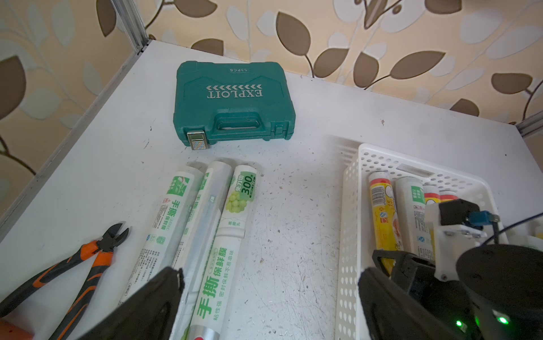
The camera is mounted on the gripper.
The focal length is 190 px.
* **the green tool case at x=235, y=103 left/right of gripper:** left
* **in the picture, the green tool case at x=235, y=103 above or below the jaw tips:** above
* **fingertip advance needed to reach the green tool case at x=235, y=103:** 34.5 cm
